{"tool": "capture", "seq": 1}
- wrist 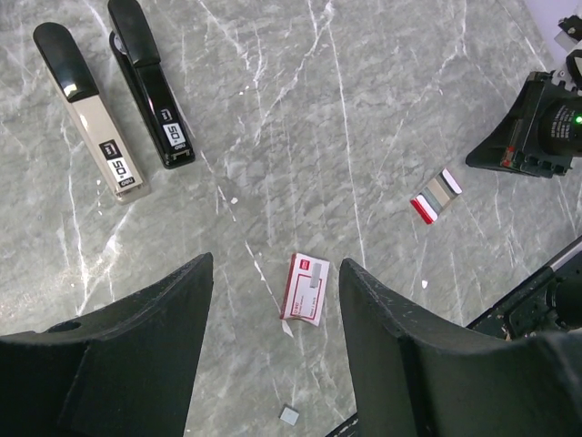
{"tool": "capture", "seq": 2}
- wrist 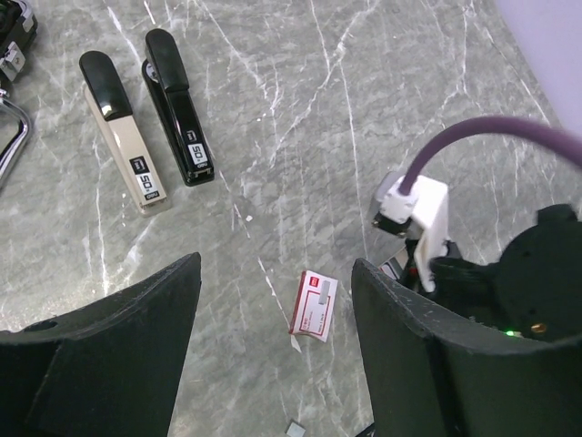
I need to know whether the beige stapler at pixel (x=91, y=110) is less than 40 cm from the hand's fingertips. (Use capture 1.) yes
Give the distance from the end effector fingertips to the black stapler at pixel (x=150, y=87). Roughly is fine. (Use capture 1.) roughly 25 cm
